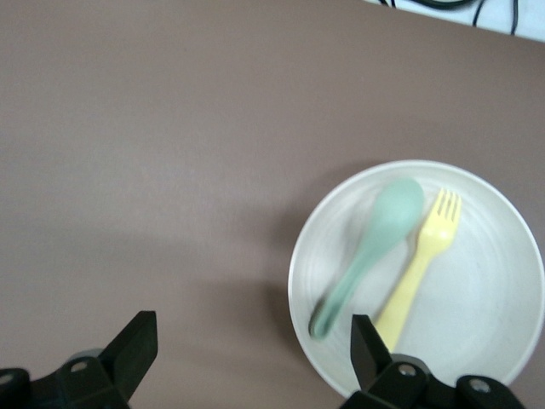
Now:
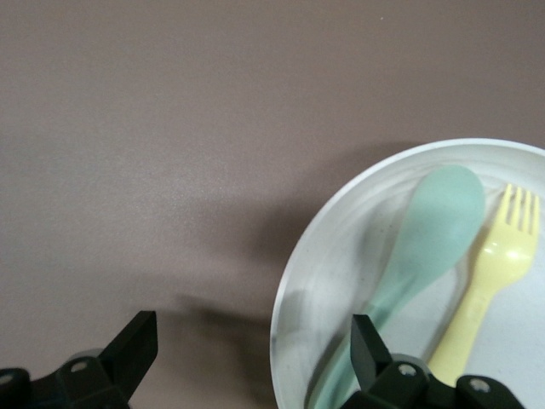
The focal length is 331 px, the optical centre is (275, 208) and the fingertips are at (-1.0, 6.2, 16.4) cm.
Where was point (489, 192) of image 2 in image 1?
[429, 194]
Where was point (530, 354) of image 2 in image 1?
[454, 298]
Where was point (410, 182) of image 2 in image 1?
[378, 188]
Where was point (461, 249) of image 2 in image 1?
[408, 230]
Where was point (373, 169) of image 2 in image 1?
[353, 180]
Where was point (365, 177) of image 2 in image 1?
[348, 185]
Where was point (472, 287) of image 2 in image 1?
[416, 255]
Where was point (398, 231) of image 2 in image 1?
[369, 220]
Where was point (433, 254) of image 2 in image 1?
[389, 233]
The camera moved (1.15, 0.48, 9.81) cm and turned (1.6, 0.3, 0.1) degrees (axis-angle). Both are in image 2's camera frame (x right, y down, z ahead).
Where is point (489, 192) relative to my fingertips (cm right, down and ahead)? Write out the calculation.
Same point in image 1: (429, 194)
Lens distortion: small
Corrected for the turn = (429, 194) rotated by (-1.6, -0.3, -0.1) degrees = (427, 203)
Shift in x = 427 - 489 = -62 px
Pixels from centre = 427 - 275 = 152 px
Depth = (focal length * move right - pixels from centre * move ahead) / shift = (331 * 1.15 - 152 * 9.81) / (-62) = (380.65 - 1491.12) / (-62) = -1110.47 / (-62) = 17.9 cm
Right of the camera = (x - centre x) * depth / focal length = (489 - 275) * 17.9 / 331 = 11.6 cm
Down from the camera = (y - centre y) * depth / focal length = (192 - 208) * 17.9 / 331 = -0.9 cm
From the fingertips = (right, down, depth) - fingertips = (11.6, -0.9, 17.9) - (-1.0, 6.2, 16.4) = (12.6, -7.1, 1.5) cm
Would the fingertips close on that exact spot? no
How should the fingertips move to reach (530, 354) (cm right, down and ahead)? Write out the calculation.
Same point in image 1: (454, 298)
Lens distortion: small
Corrected for the turn = (454, 298) rotated by (-1.6, -0.3, -0.1) degrees = (453, 307)
Shift in x = 453 - 530 = -77 px
Pixels from centre = 453 - 275 = 178 px
Depth = (focal length * move right - pixels from centre * move ahead) / shift = (331 * 1.15 - 178 * 9.81) / (-77) = (380.65 - 1746.18) / (-77) = -1365.53 / (-77) = 17.7 cm
Right of the camera: about 13.8 cm
Down from the camera: about 7.9 cm
From the fingertips = (right, down, depth) - fingertips = (13.8, 7.9, 17.7) - (-1.0, 6.2, 16.4) = (14.8, 1.7, 1.3) cm
Would the fingertips close on that exact spot? no
